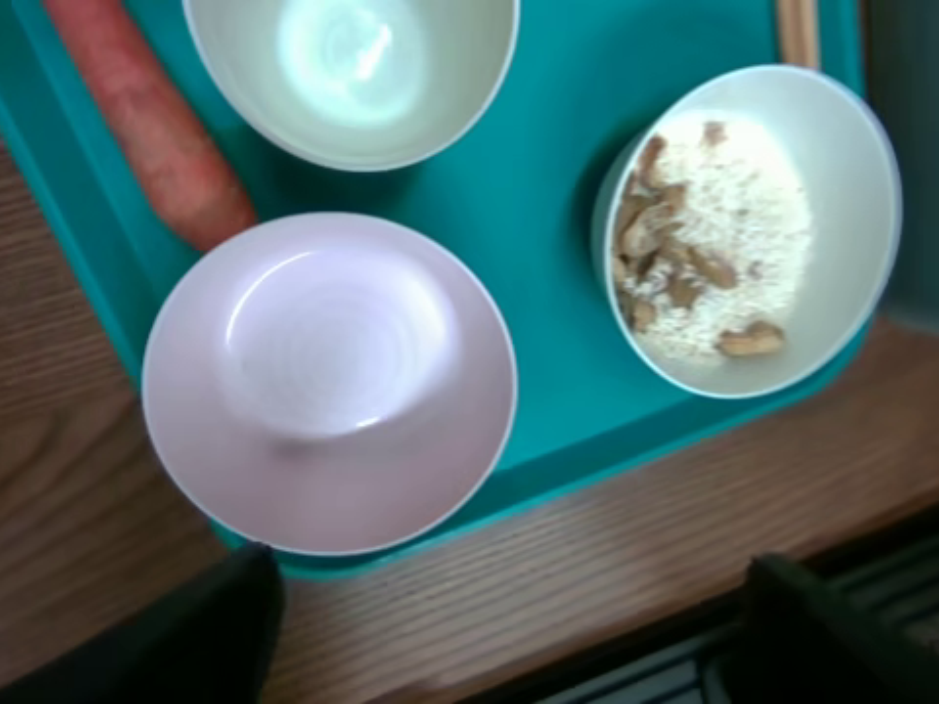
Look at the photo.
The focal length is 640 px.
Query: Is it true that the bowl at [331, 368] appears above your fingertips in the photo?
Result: yes
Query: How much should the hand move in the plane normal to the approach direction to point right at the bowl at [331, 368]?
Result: left by 73 mm and down by 45 mm
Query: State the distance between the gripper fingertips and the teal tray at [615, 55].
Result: 218 mm
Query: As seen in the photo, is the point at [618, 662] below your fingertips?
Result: yes
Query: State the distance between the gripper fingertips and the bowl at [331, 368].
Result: 176 mm
